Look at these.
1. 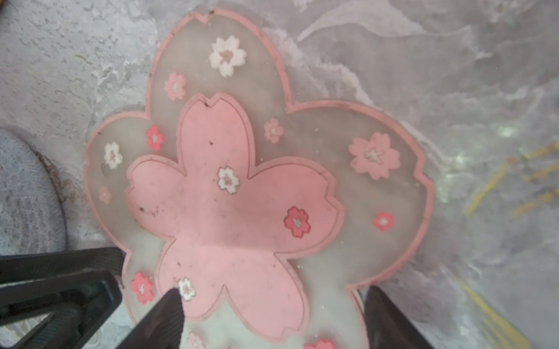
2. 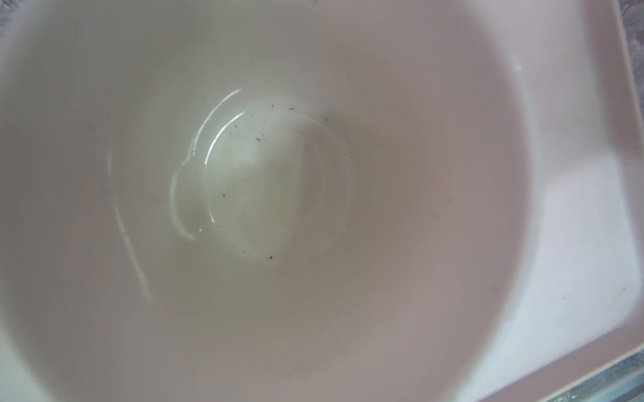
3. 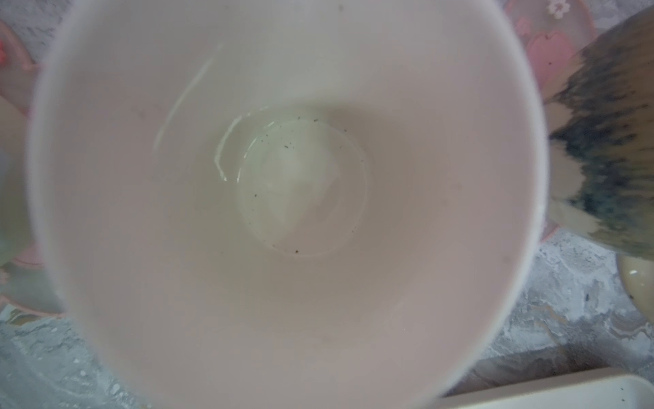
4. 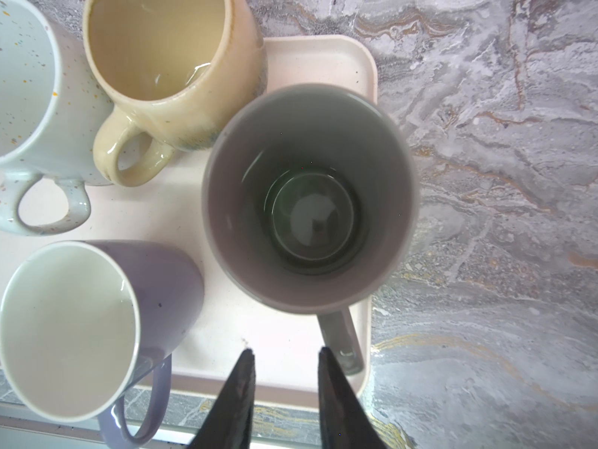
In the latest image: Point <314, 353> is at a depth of 0.202 m.
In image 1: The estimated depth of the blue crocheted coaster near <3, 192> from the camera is 0.154 m.
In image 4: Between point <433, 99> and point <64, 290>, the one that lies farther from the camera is point <433, 99>.
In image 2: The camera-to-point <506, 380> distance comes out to 0.182 m.
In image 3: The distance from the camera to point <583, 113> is 0.089 m.
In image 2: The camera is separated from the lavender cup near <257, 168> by 0.126 m.
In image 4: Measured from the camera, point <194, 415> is 0.210 m away.
